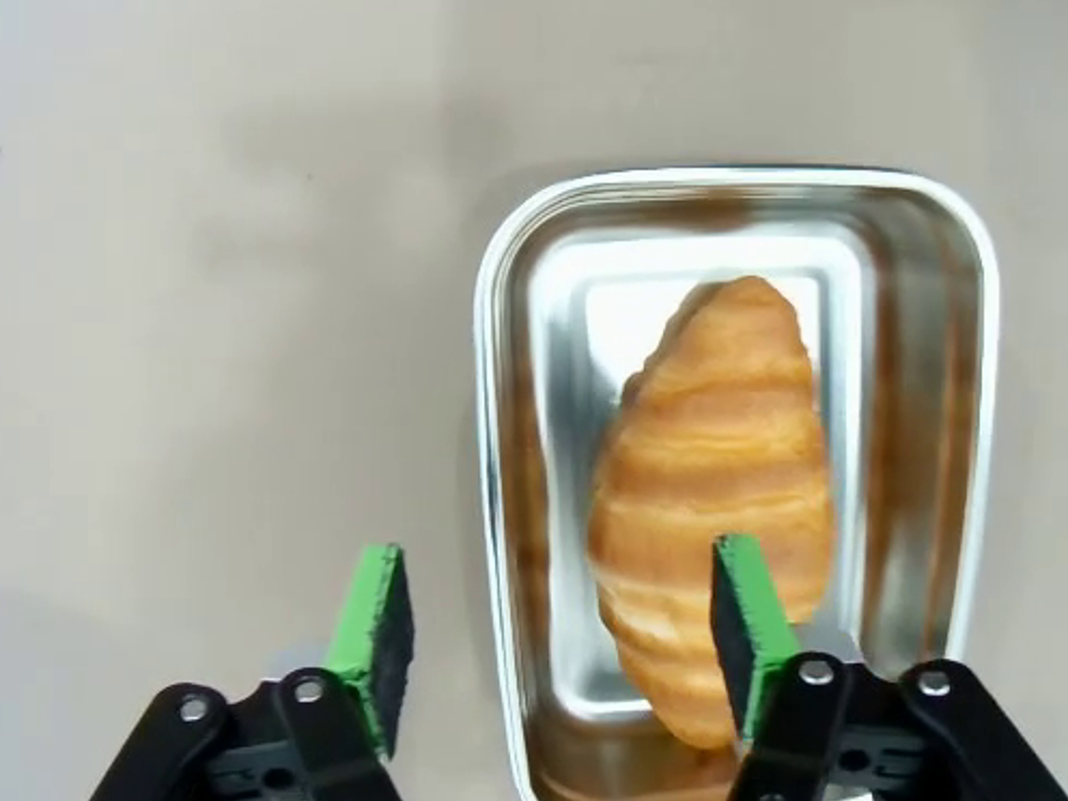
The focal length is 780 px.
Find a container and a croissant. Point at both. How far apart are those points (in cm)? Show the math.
Container: at (879, 259), depth ~ 21.9 cm
Croissant: at (713, 453), depth ~ 20.2 cm
Difference across the image ~ 7.5 cm
Depth difference = 21.9 - 20.2 = 1.7 cm
Total distance = sqrt(difference across the image**2 + depth difference**2) = sqrt(7.5**2 + 1.7**2) = 7.7 cm
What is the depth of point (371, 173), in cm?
21.4
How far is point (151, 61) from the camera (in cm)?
20.0
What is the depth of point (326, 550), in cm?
23.5
